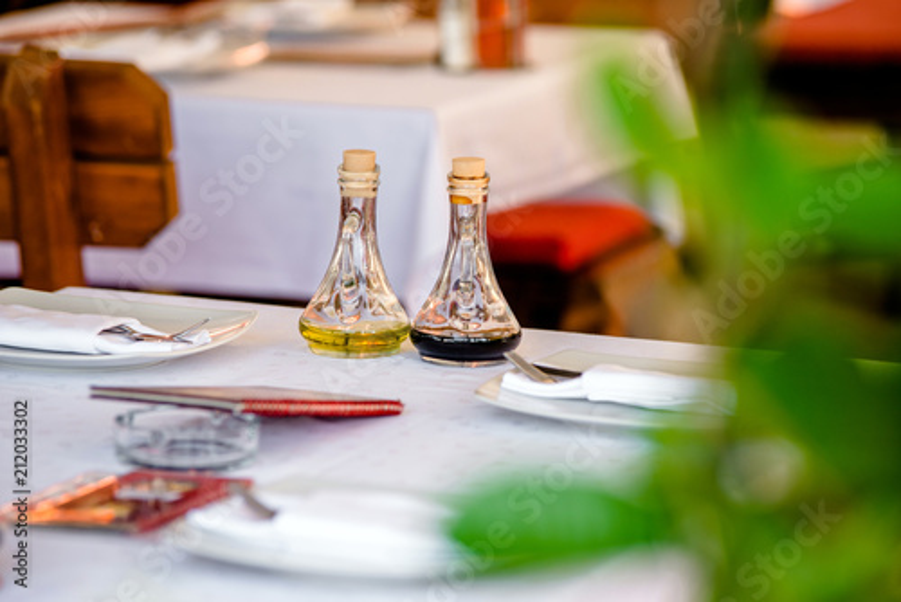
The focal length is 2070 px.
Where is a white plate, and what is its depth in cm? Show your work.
Location: (325, 532)
Edges: (173, 529), (455, 547)
Size in the image = √((455 - 173)² + (547 - 529)²) = 283 px
Physical size ≈ 18.3 cm
Depth = focal length × physical size / size in the image = 2070 × 18.3 / 283 = 133.9 cm
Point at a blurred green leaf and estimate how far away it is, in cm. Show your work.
Location: (552, 523)
Edges: (451, 525), (667, 521)
Size in the image = √((667 - 451)² + (525 - 521)²) = 216 px
Physical size ≈ 8.7 cm
Depth = focal length × physical size / size in the image = 2070 × 8.7 / 216 = 83.4 cm
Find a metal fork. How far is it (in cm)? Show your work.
Location: (155, 337)
Edges: (105, 330), (208, 321)
Size in the image = √((208 - 105)² + (330 - 321)²) = 103 px
Physical size ≈ 9.0 cm
Depth = focal length × physical size / size in the image = 2070 × 9.0 / 103 = 180.9 cm
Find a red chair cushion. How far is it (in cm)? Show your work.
Location: (564, 231)
Edges: (489, 238), (653, 224)
Size in the image = √((653 - 489)² + (238 - 224)²) = 165 px
Physical size ≈ 28.3 cm
Depth = focal length × physical size / size in the image = 2070 × 28.3 / 165 = 355.0 cm
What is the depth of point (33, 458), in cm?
155.6
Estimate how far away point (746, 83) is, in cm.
81.8
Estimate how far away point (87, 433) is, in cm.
161.6
